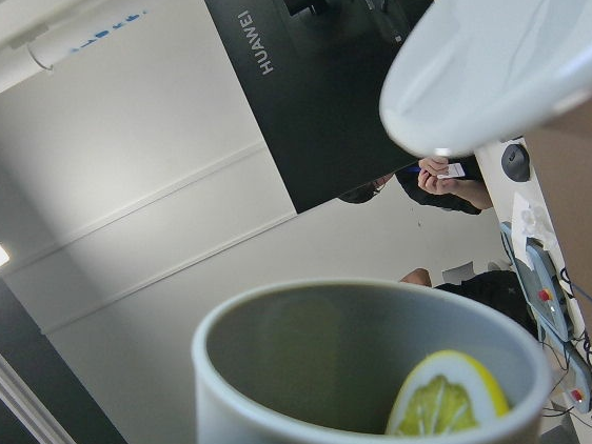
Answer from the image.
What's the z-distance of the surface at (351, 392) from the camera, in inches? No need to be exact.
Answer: 6 in.
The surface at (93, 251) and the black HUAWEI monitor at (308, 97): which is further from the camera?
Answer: The surface at (93, 251).
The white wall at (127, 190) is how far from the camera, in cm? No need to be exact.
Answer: 278 cm.
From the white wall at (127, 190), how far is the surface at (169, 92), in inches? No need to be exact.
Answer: 24 in.
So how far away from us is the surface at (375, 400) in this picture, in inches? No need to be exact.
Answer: 6 in.
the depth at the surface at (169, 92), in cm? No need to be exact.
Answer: 265 cm.
